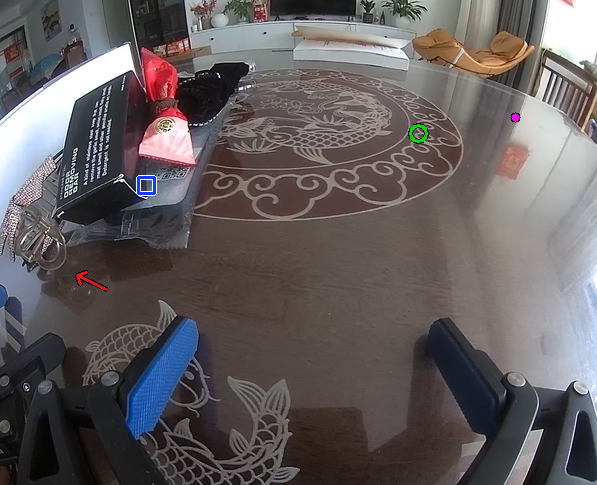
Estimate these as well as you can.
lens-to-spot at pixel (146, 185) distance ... 15 centimetres
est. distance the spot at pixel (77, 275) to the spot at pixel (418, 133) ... 31 centimetres
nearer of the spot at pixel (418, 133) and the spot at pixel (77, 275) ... the spot at pixel (77, 275)
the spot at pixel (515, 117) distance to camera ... 30 centimetres
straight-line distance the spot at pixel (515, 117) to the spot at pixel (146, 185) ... 49 centimetres
